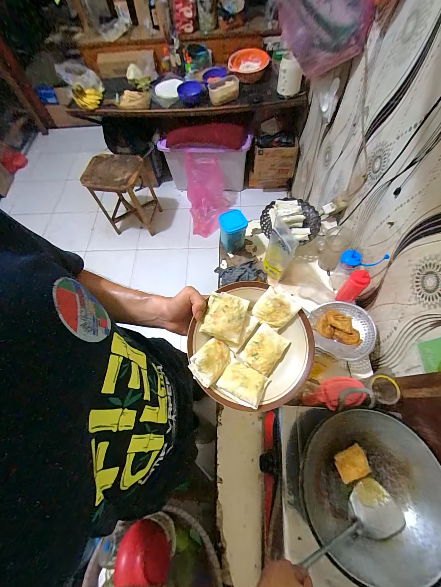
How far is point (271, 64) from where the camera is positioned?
49.85 inches

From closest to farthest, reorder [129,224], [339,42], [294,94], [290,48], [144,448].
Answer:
[144,448], [339,42], [290,48], [294,94], [129,224]

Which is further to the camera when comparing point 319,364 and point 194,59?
point 194,59

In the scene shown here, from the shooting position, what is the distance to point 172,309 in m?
0.414

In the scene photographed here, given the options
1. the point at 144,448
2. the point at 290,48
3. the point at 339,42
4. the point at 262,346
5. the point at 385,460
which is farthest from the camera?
the point at 290,48

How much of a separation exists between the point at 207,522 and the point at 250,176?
76.11 inches

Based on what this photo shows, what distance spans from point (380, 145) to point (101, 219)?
6.076 ft

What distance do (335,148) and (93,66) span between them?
5.801 ft

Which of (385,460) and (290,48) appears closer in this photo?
(385,460)

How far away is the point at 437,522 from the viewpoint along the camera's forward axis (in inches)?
18.88

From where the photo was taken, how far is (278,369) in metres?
0.409

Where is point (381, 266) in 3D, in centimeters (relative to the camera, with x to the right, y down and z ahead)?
(51.6, -8.7, 76.0)

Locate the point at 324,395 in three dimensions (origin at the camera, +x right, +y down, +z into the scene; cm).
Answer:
(28.9, 28.4, 65.7)

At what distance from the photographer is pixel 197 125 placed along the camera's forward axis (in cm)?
147.3

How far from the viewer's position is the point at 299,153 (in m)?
1.524

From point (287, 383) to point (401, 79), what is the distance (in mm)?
855

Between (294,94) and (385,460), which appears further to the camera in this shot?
(294,94)

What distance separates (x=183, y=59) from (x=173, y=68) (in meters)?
0.108

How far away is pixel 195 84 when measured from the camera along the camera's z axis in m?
1.323

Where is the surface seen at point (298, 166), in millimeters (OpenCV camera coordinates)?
(510, -833, 1553)

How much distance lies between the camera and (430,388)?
553mm

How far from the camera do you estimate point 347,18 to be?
2.233ft

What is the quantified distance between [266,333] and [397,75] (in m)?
0.821
